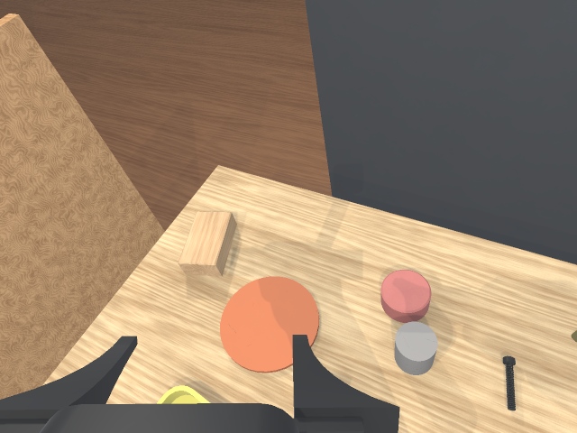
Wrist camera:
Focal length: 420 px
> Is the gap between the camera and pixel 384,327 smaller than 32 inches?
Yes
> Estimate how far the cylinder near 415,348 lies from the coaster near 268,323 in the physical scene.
5.4 inches
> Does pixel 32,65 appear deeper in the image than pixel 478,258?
Yes
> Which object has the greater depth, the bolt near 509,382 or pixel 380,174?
Pixel 380,174
